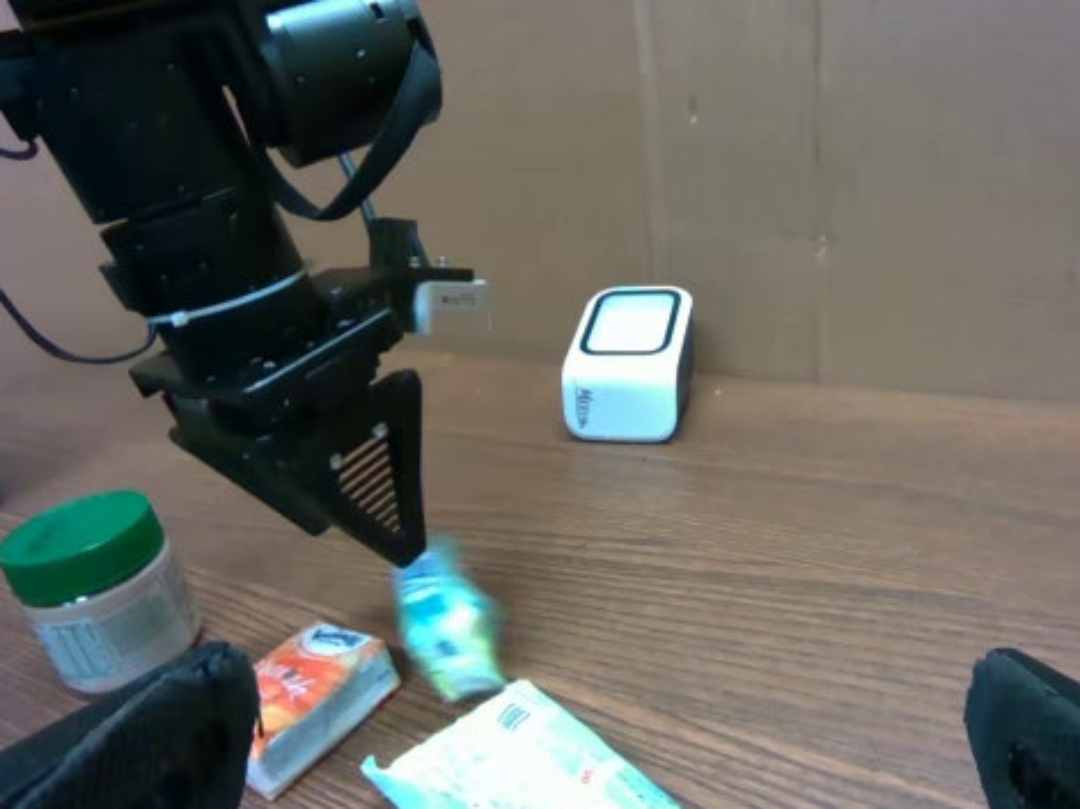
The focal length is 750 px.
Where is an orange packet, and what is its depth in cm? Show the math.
Position in the image: (326, 677)
Edges: (264, 656), (337, 739)
Span in the image = sqrt((337 - 264)^2 + (739 - 656)^2) = 111 px
True span ≈ 5.2 cm
Depth = focal length * true span / span in the image = 750 * 5.2 / 111 = 35.1 cm
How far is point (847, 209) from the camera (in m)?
0.570
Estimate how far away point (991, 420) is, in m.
0.540
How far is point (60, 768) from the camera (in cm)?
6.3
